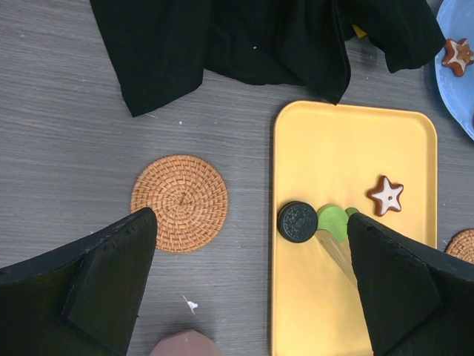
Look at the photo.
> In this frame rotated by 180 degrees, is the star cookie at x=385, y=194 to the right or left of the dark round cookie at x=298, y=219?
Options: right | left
left
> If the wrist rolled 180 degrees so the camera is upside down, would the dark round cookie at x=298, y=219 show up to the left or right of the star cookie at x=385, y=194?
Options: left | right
right
